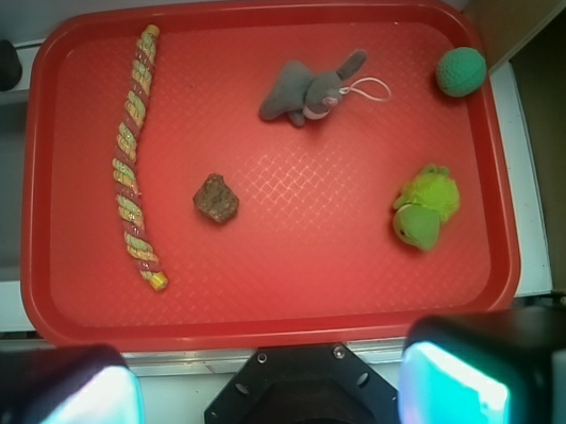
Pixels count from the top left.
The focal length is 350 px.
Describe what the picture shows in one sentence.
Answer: A red tray holds a twisted multicolored stick, a brown rock-like lump, a grey plush animal, a green plush toy and a green textured ball, with parts of a gripper visible at the bottom.
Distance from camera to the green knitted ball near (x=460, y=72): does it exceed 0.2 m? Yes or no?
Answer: Yes
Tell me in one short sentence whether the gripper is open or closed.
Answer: The gripper is open.
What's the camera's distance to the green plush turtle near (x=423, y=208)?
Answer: About 0.265 m
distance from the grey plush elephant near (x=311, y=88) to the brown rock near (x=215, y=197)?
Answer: About 0.112 m
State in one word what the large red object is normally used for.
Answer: Carrying
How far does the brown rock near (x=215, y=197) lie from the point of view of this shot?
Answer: About 0.268 m
